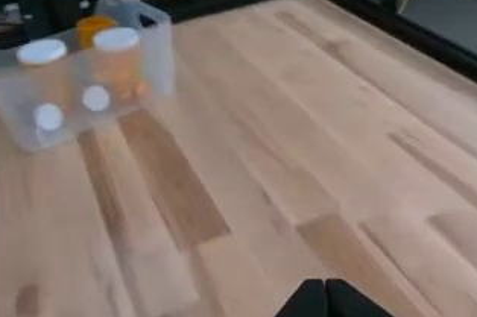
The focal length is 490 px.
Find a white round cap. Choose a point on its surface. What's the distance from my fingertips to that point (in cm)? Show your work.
Where the fingertips would meet: pixel (331, 297), depth ≈ 10.9 cm
White round cap: pixel (41, 52), depth ≈ 48.9 cm
Forward = object depth - fingertip depth = 48.9 - 10.9 = 38.0 cm
Right of the fingertips ≈ -25.3 cm
Down from the fingertips ≈ -18.1 cm
Distance = √(forward² + right² + down²) = √(38.0² + (-25.3)² + (-18.1)²) = 49.1 cm
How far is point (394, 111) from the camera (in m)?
0.50
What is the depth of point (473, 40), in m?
2.59
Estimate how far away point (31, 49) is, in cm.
49.5
